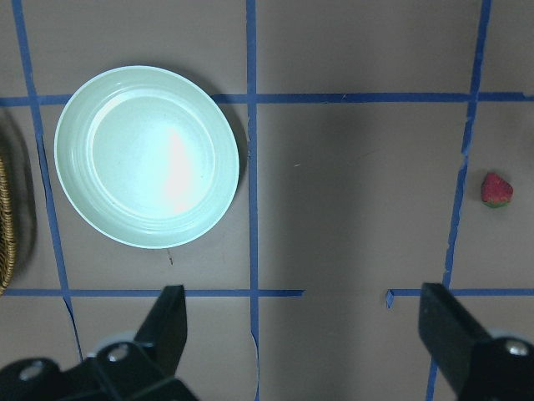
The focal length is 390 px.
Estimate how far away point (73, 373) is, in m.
0.100
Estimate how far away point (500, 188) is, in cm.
42.3
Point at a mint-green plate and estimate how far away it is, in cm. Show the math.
Pixel: (145, 149)
Opposite edges: (55, 157), (238, 157)
Span in pixels = 238 - 55 = 183 px
Real span ≈ 19.5 cm
Depth = focal length · real span / span in pixels = 390 · 19.5 / 183 = 41.6 cm
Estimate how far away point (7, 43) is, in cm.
40.5
